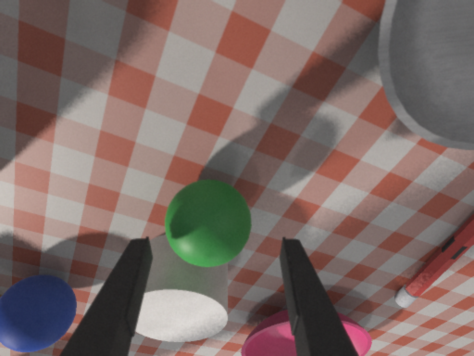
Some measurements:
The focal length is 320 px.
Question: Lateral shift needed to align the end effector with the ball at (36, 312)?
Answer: 4.0 inches left

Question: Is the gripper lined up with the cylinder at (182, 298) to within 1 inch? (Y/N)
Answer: N

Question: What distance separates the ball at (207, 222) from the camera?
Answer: 5.0 inches

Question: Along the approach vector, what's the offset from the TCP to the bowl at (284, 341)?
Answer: 1.6 inches

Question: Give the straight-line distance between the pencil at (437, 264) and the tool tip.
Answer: 5.7 inches

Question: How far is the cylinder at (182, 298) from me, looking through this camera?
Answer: 6.2 inches

